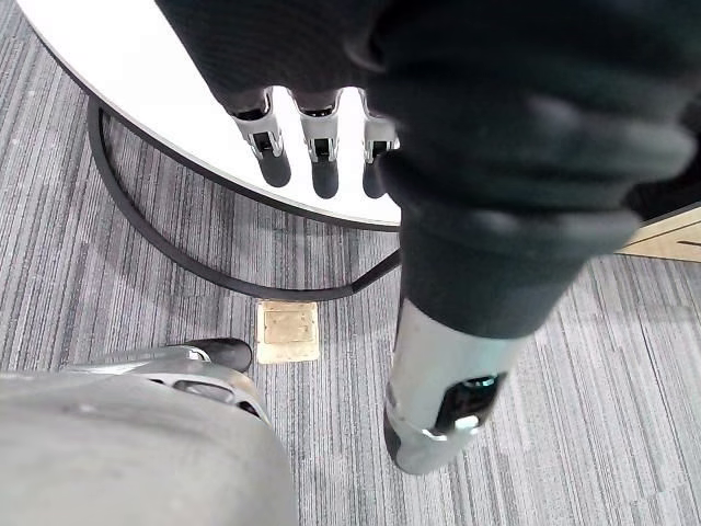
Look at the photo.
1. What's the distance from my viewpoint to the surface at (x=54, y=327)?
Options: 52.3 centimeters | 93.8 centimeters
52.3 centimeters
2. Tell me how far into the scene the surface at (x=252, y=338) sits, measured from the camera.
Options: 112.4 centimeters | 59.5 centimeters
59.5 centimeters
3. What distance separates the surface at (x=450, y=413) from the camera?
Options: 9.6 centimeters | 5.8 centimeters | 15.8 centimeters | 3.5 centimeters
9.6 centimeters
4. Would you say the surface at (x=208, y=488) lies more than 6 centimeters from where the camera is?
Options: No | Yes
Yes
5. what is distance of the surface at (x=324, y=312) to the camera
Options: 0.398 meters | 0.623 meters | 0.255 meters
0.623 meters
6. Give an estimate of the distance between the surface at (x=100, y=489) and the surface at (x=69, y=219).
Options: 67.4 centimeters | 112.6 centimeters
67.4 centimeters
